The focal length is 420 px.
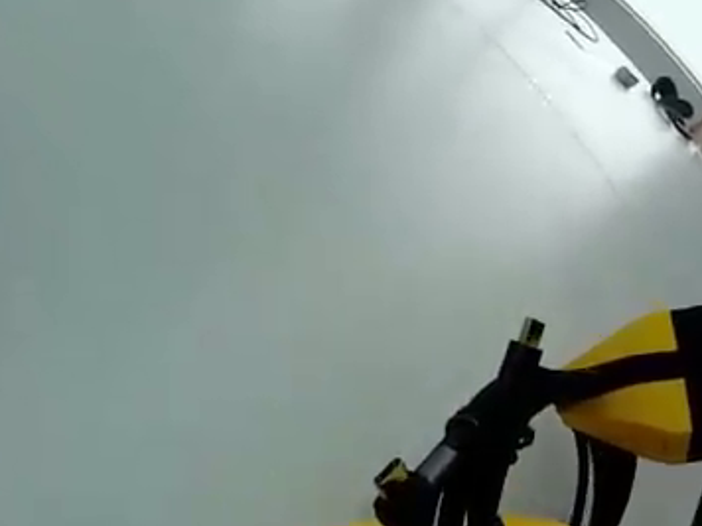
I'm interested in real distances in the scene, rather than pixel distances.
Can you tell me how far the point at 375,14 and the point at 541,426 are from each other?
319 mm

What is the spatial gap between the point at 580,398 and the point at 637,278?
0.715ft

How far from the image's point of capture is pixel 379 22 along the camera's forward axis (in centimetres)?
29.4

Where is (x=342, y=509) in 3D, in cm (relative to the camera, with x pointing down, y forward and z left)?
(7.5, 11.3, 0.6)

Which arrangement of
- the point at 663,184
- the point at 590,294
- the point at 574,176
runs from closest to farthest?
the point at 590,294, the point at 574,176, the point at 663,184

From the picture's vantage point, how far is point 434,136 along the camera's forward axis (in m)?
0.236

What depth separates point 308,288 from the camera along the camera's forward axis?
0.151m

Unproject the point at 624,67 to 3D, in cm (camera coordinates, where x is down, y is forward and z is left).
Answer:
(-47.4, 71.5, -56.3)

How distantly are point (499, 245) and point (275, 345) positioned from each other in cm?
13.2

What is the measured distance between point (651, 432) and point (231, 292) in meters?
0.142

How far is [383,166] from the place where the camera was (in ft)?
0.662

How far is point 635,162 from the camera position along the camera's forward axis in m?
0.429

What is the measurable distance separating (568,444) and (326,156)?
17.6 centimetres

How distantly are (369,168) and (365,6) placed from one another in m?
0.200

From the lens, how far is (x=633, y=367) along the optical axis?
0.108 metres

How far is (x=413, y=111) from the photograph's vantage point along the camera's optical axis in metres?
0.240

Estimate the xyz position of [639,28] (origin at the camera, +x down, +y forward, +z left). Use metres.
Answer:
(-1.174, 1.359, -1.198)

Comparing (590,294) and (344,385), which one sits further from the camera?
(590,294)

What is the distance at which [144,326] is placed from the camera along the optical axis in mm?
121

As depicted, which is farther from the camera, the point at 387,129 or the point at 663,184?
the point at 663,184

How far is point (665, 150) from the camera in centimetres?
59.0

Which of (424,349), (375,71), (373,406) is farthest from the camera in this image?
(375,71)

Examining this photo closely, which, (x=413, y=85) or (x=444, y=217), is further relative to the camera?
(x=413, y=85)
